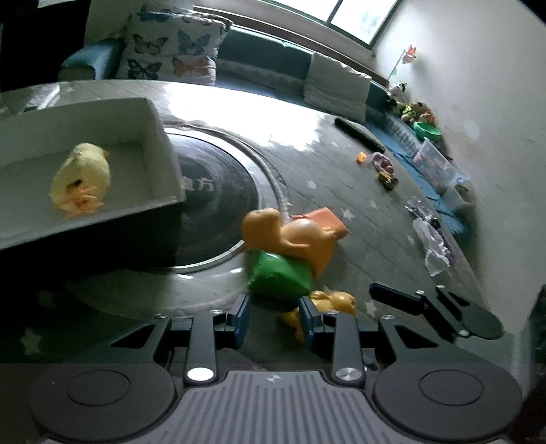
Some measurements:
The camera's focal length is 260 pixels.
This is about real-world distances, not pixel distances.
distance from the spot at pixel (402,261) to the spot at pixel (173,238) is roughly 32.6 centimeters
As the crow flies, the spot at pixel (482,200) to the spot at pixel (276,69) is 184.7 centimeters.
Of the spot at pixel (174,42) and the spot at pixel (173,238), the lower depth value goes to the spot at pixel (173,238).
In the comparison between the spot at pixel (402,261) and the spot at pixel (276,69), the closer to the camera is the spot at pixel (402,261).
